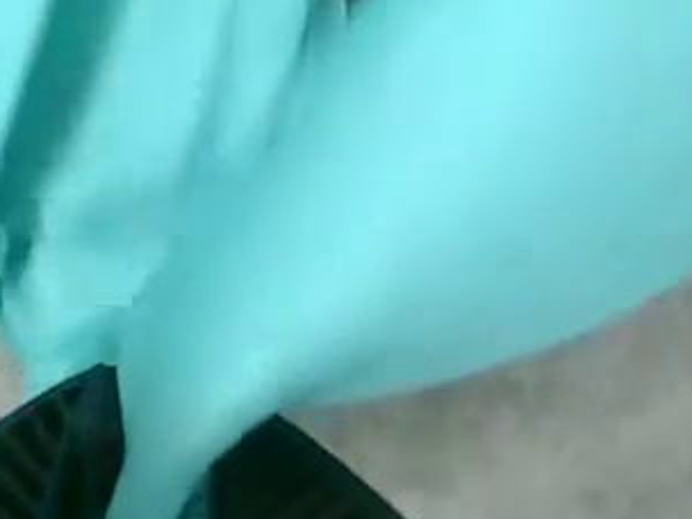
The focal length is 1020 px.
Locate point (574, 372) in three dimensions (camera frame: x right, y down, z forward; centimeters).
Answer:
(4.5, 2.2, 21.2)

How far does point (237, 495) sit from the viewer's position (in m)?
0.110

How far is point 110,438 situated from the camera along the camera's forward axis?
122mm

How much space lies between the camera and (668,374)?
0.700ft

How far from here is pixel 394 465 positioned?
0.222 m

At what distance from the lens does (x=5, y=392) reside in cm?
20.8

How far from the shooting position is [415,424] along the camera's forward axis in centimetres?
21.7

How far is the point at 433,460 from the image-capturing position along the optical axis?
0.222m

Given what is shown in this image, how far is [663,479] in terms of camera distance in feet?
0.744

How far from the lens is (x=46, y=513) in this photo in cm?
10.2

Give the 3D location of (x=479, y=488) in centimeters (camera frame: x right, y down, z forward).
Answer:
(2.8, 4.9, 22.6)
